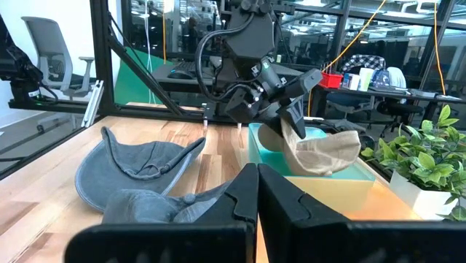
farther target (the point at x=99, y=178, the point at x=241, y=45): The point at x=99, y=178.
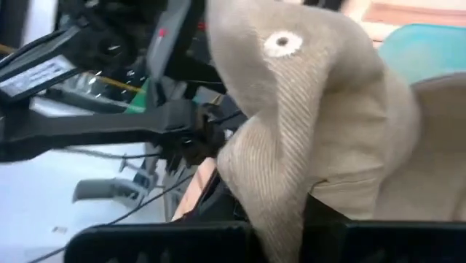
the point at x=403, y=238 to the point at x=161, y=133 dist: 0.336 m.
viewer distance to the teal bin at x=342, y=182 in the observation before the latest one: 0.351 m.
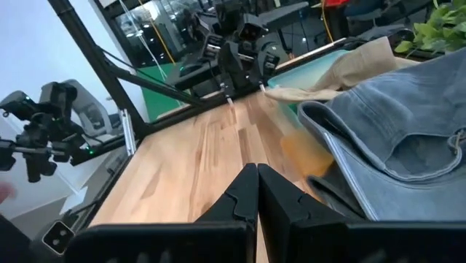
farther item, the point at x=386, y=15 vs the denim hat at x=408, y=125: The point at x=386, y=15.
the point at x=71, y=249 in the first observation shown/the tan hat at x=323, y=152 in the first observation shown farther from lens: The tan hat at x=323, y=152 in the first observation shown.
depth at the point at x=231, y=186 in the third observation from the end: 0.080 m.
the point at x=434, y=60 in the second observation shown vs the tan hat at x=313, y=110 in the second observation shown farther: The point at x=434, y=60 in the second observation shown.
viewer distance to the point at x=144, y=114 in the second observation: 0.360 m.
